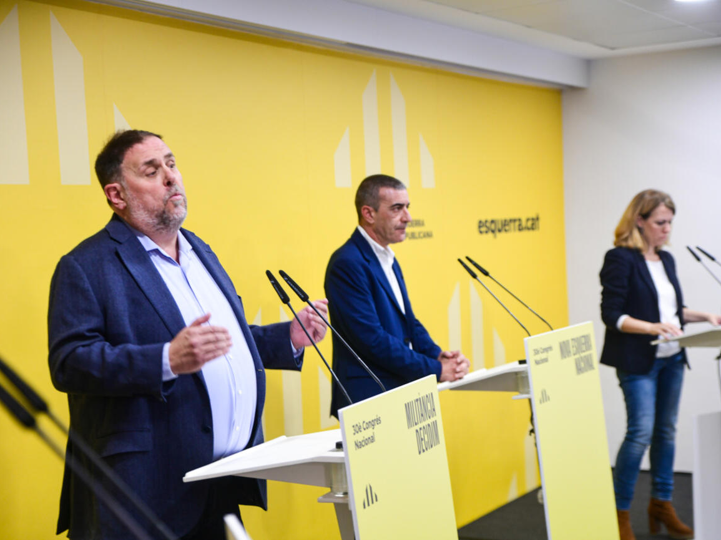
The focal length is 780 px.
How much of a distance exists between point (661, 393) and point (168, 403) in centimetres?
318

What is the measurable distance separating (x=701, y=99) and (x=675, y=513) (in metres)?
2.89

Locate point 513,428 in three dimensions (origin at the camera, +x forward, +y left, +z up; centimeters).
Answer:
(557, -108, -112)

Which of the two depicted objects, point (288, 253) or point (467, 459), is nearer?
point (288, 253)

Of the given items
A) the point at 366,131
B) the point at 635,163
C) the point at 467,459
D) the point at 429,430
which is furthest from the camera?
the point at 635,163

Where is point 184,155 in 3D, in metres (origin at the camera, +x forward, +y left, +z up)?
(3.30, 0.75, 0.49)

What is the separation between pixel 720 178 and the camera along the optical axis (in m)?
5.64

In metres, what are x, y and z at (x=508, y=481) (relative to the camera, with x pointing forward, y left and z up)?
(5.51, -1.04, -1.48)

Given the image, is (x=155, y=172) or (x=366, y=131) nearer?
(x=155, y=172)

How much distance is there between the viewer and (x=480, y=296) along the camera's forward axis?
520 centimetres

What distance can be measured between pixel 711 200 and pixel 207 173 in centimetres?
393

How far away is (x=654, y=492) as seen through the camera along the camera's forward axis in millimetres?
4519

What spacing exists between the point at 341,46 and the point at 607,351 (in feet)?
7.14

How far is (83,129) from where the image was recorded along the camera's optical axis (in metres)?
2.91

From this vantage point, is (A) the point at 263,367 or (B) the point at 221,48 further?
(B) the point at 221,48

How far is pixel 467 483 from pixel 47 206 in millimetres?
3350

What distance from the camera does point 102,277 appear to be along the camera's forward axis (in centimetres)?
204

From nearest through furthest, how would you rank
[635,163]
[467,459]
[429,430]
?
[429,430], [467,459], [635,163]

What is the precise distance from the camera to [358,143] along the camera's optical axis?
4.22 metres

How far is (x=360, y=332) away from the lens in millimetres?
3110

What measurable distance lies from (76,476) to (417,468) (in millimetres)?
908

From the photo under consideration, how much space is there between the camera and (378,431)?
1.93m

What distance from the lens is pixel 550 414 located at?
2936 millimetres
